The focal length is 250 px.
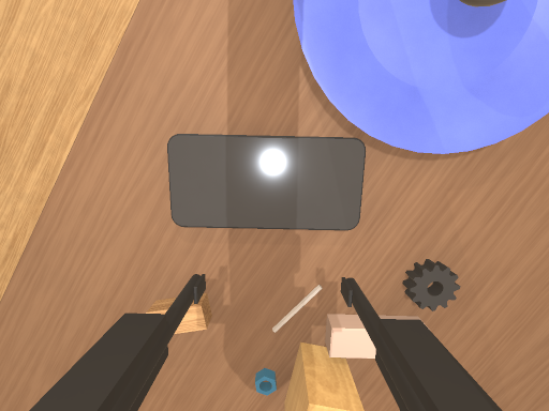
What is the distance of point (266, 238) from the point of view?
0.737 ft

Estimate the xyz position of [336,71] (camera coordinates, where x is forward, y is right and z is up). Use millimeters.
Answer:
(187, 46, 99)

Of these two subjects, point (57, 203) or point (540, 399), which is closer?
point (57, 203)

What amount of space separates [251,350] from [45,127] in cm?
137.0

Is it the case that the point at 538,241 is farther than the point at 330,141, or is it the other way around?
the point at 538,241

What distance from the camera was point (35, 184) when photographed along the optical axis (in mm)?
1137

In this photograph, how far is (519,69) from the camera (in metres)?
0.19

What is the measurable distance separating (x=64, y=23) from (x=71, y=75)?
0.20m

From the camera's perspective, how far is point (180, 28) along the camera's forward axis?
19.3 cm

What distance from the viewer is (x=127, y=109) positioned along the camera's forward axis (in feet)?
0.67

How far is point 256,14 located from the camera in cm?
19.1

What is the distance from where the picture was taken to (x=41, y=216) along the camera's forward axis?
22.1 cm

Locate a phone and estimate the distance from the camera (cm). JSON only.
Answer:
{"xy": [266, 181], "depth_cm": 20.7}

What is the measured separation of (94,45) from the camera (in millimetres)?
1030

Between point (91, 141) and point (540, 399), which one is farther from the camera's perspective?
point (540, 399)

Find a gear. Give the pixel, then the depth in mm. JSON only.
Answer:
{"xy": [435, 289], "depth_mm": 226}

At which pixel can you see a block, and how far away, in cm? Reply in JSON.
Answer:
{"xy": [193, 316], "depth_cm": 21.8}

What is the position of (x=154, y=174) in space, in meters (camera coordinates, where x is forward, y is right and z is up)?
(0.214, -0.101, 0.026)

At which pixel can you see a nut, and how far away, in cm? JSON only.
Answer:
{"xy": [265, 385], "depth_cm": 24.9}

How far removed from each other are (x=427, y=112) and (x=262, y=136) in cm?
12.9

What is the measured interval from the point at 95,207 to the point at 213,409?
23.2 centimetres
